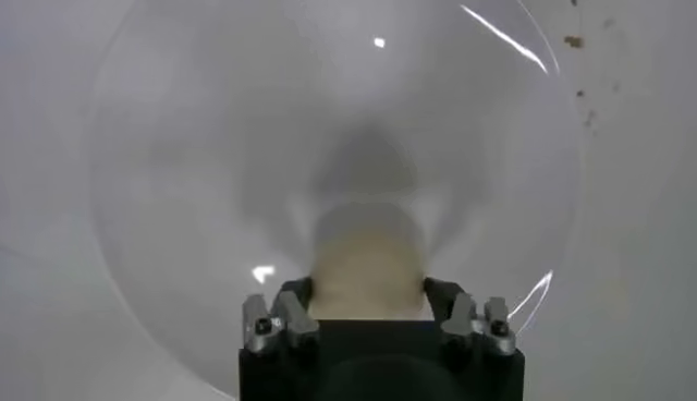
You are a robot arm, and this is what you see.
Operator: How far do you reckon the plate at (218, 142) is from pixel (496, 222) (cm)?
Robot: 20.0 centimeters
Operator: How far do you reckon pixel (369, 33) is from pixel (570, 211) (cm)?
Robot: 19.0 centimeters
Operator: How far do you reckon pixel (256, 195) is from pixel (389, 352) (cm)?
Robot: 14.2 centimeters
Operator: How far do you reckon pixel (536, 71) is from pixel (77, 193) (cm)?
Robot: 32.0 centimeters
